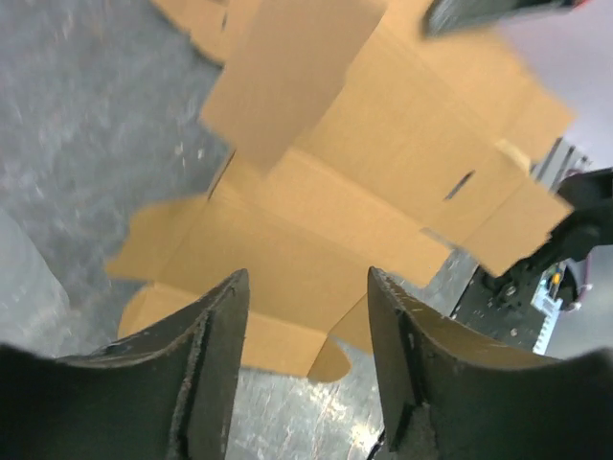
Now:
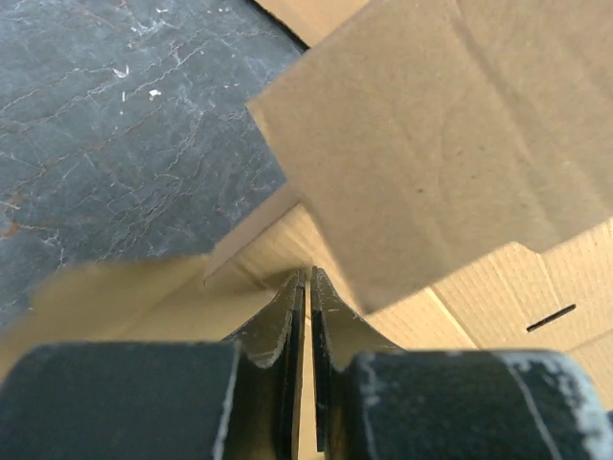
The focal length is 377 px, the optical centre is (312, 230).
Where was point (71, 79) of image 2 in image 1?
[154, 163]
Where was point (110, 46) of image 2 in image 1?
[169, 136]
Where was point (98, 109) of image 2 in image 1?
[172, 175]
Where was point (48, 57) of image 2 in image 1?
[139, 155]
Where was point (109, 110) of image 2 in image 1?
[178, 173]
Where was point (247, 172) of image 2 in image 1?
hidden
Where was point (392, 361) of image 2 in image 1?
on the gripper
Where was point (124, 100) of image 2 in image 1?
[184, 164]
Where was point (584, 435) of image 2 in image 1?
on the gripper
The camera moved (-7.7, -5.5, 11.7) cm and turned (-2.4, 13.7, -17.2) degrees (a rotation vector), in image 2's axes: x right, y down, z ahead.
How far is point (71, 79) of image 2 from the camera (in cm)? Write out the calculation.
Match in image 1: (154, 163)
Lens distortion: small
Without the rotation = (154, 163) rotated by (2.4, -13.7, 17.2) degrees = (68, 71)
Disparity in y = 71 - 79 = -8 px, too small to triangulate
Estimated depth ~ 24.4 cm
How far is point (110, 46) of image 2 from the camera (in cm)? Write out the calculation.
Match in image 1: (169, 136)
Lens distortion: small
Without the rotation = (169, 136) rotated by (2.4, -13.7, 17.2) degrees = (96, 48)
Disparity in x = 96 - 110 = -14 px
Pixels from centre = 96 - 312 = -216 px
Depth = (focal length * move right - pixels from centre * move ahead) / disparity = (377 * (-7.7) - (-216) * 11.7) / (-14) = (-2902.9 - (-2527.2)) / (-14) = -375.7 / (-14) = 26.8 cm
